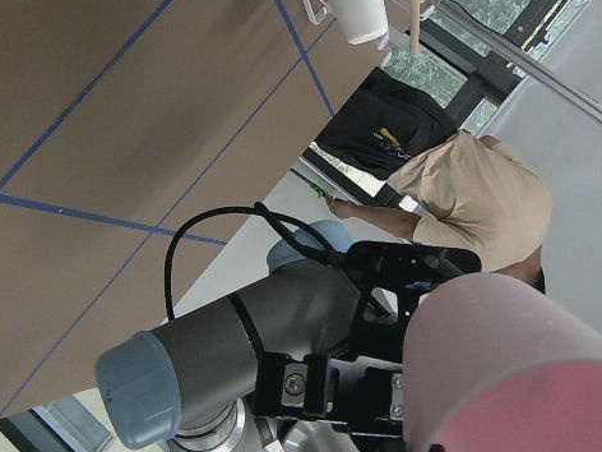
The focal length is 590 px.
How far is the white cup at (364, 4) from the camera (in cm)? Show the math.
Physical size ≈ 6.7 cm
Edges: (331, 11), (382, 1)
Size in the image = sqrt((382 - 331)^2 + (11 - 1)^2) = 52 px
Distance from the camera = focal length * physical size / size in the image = 590 * 6.7 / 52 = 76.0 cm
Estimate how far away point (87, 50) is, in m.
0.594
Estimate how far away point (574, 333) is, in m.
0.181
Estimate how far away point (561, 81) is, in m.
1.396
